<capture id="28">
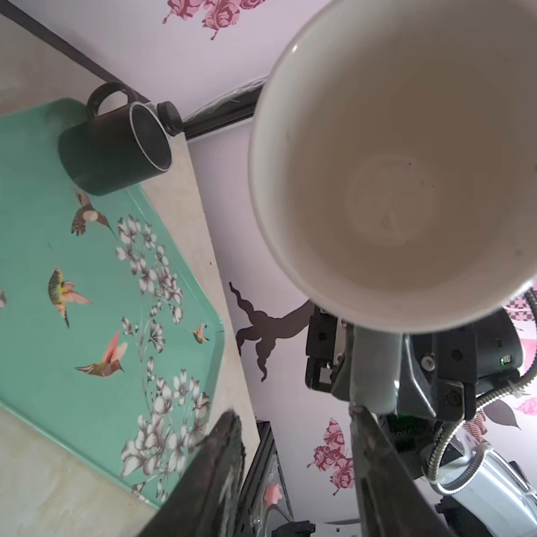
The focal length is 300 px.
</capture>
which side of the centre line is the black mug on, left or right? left
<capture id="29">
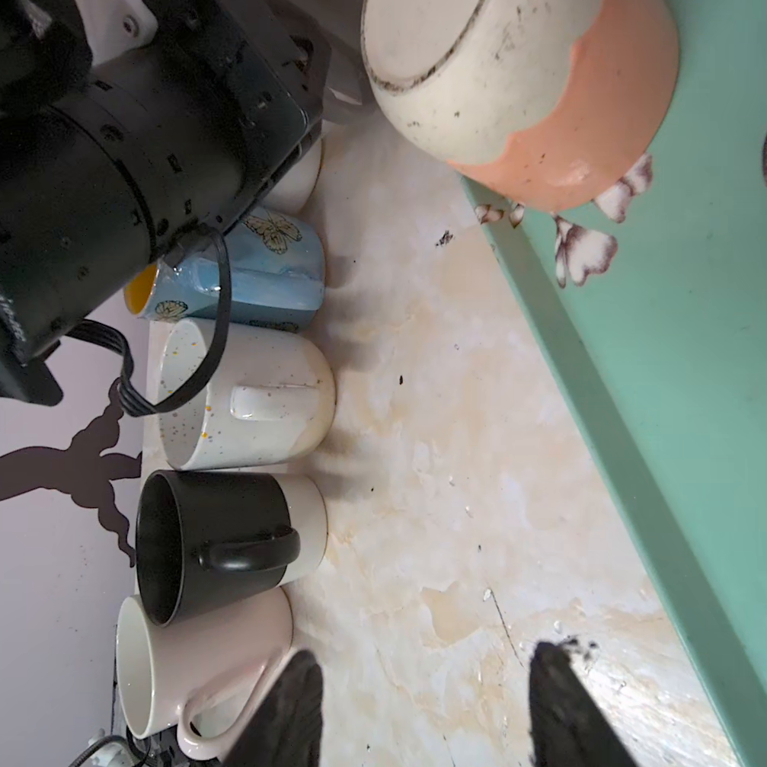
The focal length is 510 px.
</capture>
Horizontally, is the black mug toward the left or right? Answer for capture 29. left
